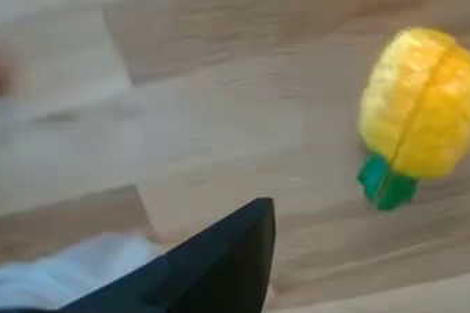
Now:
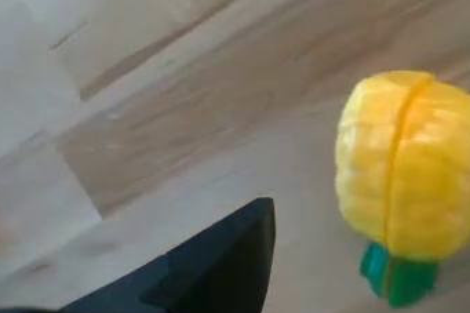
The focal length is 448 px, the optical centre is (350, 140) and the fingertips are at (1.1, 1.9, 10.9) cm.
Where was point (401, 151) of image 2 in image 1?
[430, 95]
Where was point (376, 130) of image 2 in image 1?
[414, 74]
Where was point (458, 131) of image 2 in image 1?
out of view
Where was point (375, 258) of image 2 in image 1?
[375, 169]
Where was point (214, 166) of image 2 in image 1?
[251, 65]
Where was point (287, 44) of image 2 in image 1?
out of view
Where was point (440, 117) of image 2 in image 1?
[462, 76]
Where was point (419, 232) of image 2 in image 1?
[420, 156]
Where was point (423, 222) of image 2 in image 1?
[426, 150]
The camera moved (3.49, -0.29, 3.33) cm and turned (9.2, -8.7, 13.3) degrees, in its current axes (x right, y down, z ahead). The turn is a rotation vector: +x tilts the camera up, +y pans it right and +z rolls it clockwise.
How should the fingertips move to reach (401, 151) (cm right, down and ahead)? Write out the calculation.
In image 1: (430, 95)
Lens distortion: small
Corrected for the turn = (430, 95) rotated by (-9.2, 8.7, -13.3) degrees = (497, 140)
Parallax in x = 497 - 401 = 96 px
Pixels from centre = 497 - 350 = 147 px
Depth = (focal length · move right - pixels from centre · move ahead) / parallax = (448 · 3.49 - 147 · 3.33) / 96 = (1563.52 - 489.51) / 96 = 1074.01 / 96 = 11.2 cm
Right of the camera = (x - centre x) · depth / focal length = (401 - 350) · 11.2 / 448 = 1.3 cm
Down from the camera = (y - centre y) · depth / focal length = (151 - 140) · 11.2 / 448 = 0.3 cm
From the fingertips = (right, down, depth) - fingertips = (1.3, 0.3, 11.2) - (1.1, 1.9, 10.9) = (0.2, -1.6, 0.3) cm
Between the fingers? maybe
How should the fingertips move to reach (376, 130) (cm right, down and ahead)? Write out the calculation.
In image 1: (414, 74)
Lens distortion: small
Corrected for the turn = (414, 74) rotated by (-9.2, 8.7, -13.3) degrees = (475, 124)
Parallax in x = 475 - 376 = 99 px
Pixels from centre = 475 - 350 = 125 px
Depth = (focal length · move right - pixels from centre · move ahead) / parallax = (448 · 3.49 - 125 · 3.33) / 99 = (1563.52 - 416.25) / 99 = 1147.27 / 99 = 11.6 cm
Right of the camera = (x - centre x) · depth / focal length = (376 - 350) · 11.6 / 448 = 0.7 cm
Down from the camera = (y - centre y) · depth / focal length = (130 - 140) · 11.6 / 448 = -0.3 cm
From the fingertips = (right, down, depth) - fingertips = (0.7, -0.3, 11.6) - (1.1, 1.9, 10.9) = (-0.4, -2.2, 0.7) cm
Between the fingers? maybe
